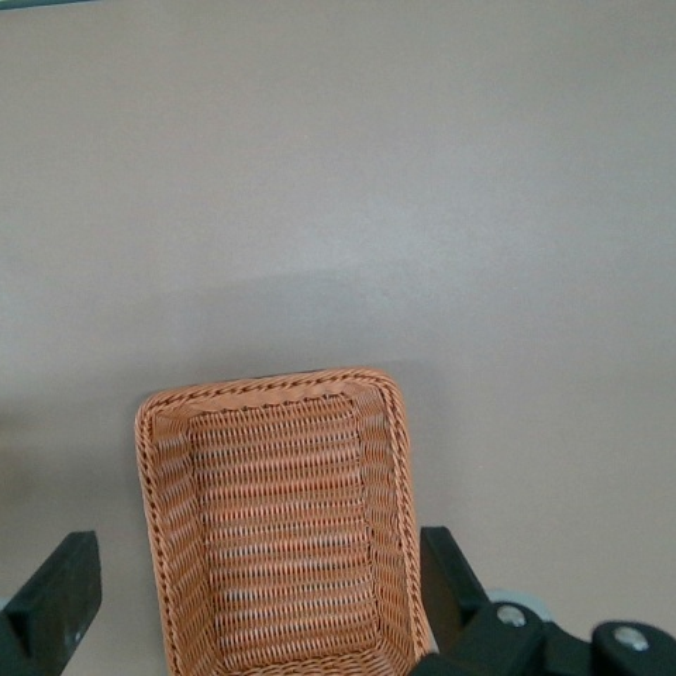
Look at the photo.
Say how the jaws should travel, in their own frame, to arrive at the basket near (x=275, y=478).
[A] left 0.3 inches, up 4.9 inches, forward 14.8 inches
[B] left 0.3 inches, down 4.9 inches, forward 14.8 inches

B

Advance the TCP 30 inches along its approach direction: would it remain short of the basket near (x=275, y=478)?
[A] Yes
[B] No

B

